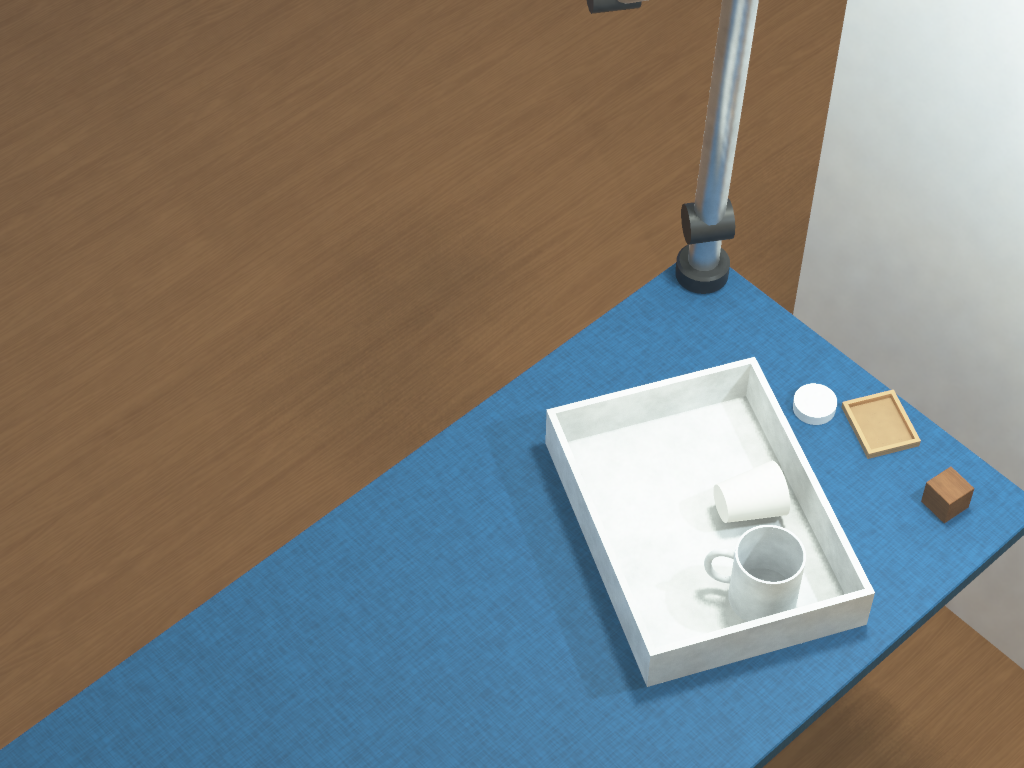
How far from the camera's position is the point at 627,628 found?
2662 mm

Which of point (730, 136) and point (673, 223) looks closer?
point (730, 136)

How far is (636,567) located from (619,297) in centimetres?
142.0

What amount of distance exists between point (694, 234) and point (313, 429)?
1177 mm

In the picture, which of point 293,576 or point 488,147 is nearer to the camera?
point 293,576

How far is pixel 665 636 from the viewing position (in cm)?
267.9

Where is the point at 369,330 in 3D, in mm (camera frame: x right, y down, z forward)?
(-274, -103, 4047)

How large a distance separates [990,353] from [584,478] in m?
0.739

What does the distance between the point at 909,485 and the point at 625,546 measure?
1.311 ft

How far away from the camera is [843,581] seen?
2.713 metres

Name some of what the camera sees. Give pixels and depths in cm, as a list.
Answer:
- cap (814,404): 289.4 cm
- mug (762,571): 273.6 cm

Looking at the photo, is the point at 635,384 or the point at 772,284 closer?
the point at 635,384

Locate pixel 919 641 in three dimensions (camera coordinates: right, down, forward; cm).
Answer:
(70.2, 44.4, 362.3)

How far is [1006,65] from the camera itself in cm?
281.5

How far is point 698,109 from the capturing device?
4.428 meters

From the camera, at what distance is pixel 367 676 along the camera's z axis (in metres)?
2.643

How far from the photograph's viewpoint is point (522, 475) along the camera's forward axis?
2.837 meters

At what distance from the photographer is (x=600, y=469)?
111.84 inches
